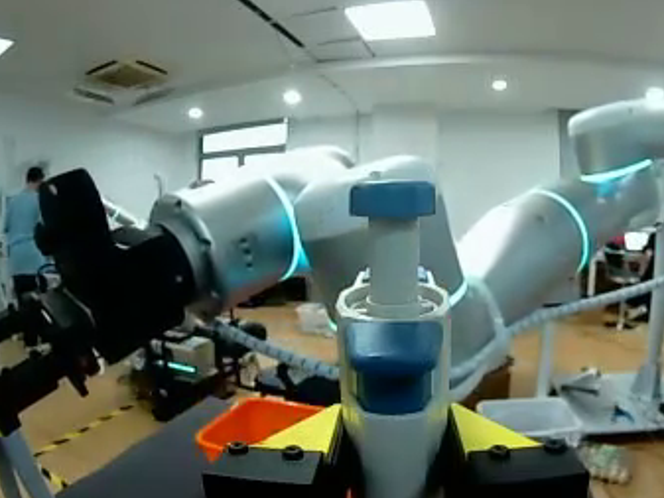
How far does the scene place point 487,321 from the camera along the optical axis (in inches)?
10.17

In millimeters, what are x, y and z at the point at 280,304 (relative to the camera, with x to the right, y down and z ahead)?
(-641, 679, 5145)

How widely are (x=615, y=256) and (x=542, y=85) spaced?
6.617 feet

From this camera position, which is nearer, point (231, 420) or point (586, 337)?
point (231, 420)

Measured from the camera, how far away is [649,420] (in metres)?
1.532

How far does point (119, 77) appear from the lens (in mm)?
3651

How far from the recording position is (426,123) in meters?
5.065

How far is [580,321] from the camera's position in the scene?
3.844 m

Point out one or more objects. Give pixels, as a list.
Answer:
- pipette [391, 412]

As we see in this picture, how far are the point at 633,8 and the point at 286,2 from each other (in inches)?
98.46

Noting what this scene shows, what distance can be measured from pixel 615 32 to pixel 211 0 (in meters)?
3.096

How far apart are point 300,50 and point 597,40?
263.8cm

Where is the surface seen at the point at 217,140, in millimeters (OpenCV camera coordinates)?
(-1786, -1646, 6136)

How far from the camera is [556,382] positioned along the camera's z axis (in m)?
2.128

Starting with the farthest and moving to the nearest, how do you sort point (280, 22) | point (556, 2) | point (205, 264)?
1. point (280, 22)
2. point (556, 2)
3. point (205, 264)

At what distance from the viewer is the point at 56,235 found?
205 millimetres

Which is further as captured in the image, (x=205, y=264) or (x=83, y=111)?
(x=83, y=111)

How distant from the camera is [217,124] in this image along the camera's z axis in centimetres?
595.5
